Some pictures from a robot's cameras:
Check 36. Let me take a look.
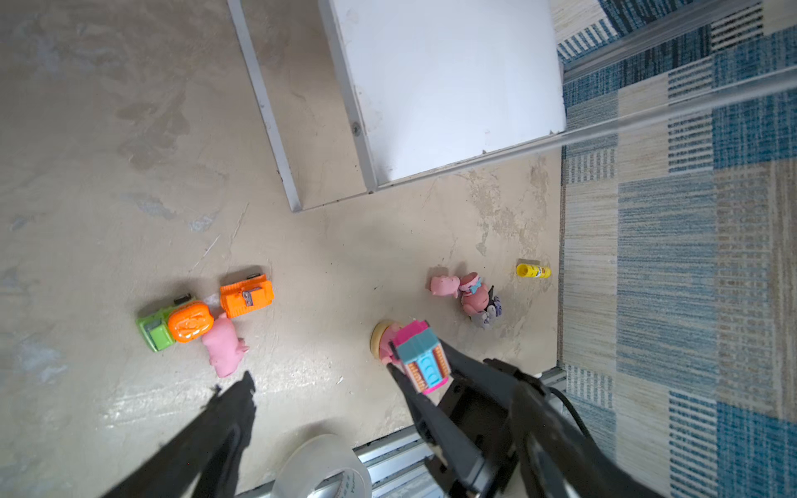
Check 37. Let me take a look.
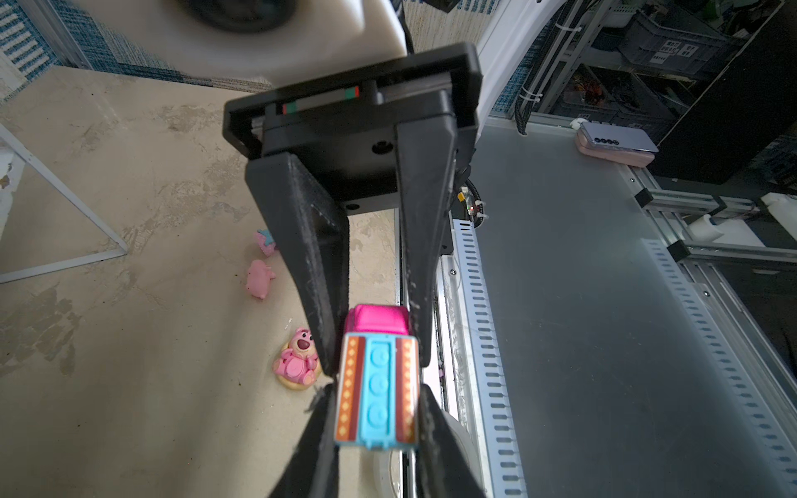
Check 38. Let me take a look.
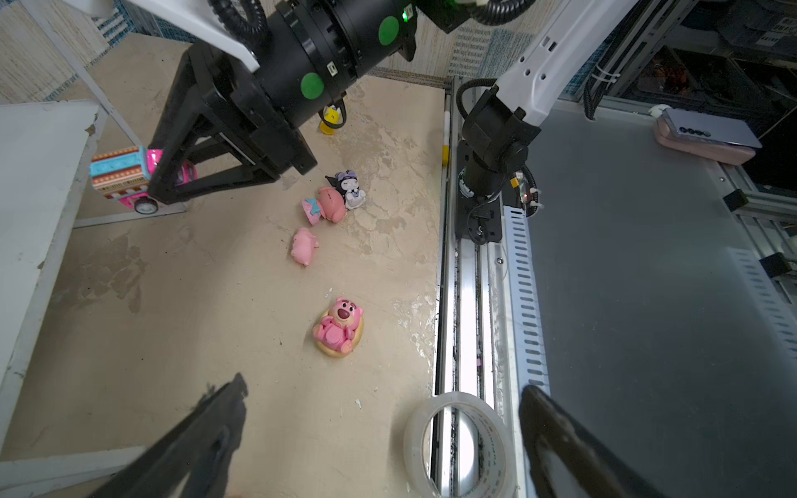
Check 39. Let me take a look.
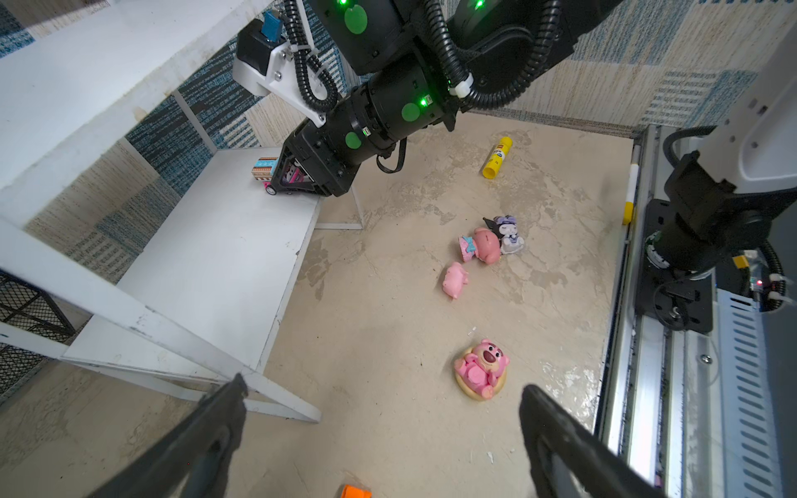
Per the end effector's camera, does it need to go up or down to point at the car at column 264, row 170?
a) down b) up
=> b) up
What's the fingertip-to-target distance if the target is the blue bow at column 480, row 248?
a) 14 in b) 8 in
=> a) 14 in
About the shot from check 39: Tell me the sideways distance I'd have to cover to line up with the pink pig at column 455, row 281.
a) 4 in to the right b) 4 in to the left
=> a) 4 in to the right
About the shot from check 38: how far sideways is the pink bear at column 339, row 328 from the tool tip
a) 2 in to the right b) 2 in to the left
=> b) 2 in to the left
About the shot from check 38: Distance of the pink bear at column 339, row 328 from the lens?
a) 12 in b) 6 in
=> a) 12 in
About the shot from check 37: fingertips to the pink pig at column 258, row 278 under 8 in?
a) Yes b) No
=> b) No
